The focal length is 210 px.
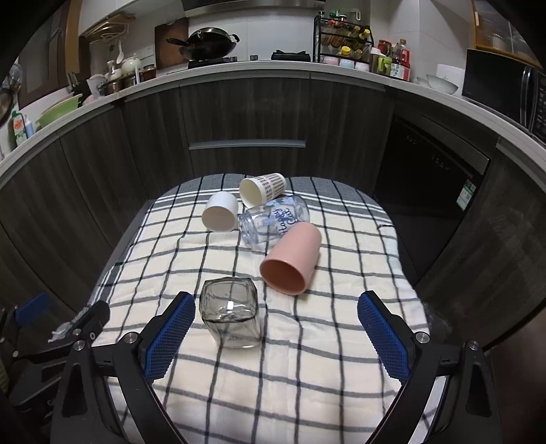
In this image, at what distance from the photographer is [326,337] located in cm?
26.2

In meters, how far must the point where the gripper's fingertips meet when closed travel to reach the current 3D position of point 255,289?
0.101

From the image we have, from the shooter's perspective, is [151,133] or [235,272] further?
[151,133]

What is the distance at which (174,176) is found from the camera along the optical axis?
1062 millimetres

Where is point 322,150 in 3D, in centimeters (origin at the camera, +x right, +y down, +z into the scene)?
(22.7, -41.3, 96.0)

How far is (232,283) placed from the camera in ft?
0.725

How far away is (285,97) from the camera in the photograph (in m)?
0.784

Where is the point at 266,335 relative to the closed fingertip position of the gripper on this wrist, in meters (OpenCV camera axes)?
(-0.015, 0.102, 0.135)

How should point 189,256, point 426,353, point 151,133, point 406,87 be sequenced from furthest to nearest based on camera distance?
point 151,133
point 406,87
point 189,256
point 426,353

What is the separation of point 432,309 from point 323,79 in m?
0.990

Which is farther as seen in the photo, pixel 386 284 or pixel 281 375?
pixel 386 284

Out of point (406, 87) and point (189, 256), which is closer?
point (189, 256)

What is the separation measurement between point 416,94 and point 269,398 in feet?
3.227

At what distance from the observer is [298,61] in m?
0.644

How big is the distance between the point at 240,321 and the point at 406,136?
0.901 m

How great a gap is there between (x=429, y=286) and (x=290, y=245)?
1.942ft

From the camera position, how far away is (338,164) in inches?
39.45

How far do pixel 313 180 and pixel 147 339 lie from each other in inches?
21.60

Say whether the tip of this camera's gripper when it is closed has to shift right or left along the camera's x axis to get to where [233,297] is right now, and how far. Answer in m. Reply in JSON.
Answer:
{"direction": "left", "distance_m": 0.046}

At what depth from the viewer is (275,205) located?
364 mm

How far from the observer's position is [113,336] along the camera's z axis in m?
0.231

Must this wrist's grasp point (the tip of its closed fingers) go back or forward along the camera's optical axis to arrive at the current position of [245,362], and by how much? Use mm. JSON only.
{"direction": "forward", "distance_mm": 105}

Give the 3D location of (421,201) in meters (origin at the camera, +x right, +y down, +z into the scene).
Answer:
(0.534, -0.122, 0.633)

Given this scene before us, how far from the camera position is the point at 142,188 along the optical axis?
1.106m

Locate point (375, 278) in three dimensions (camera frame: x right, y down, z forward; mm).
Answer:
(173, 77, 332)

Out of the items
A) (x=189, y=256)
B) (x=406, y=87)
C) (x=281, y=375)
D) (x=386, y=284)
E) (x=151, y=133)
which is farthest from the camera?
(x=151, y=133)

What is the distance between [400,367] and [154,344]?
9.7 cm
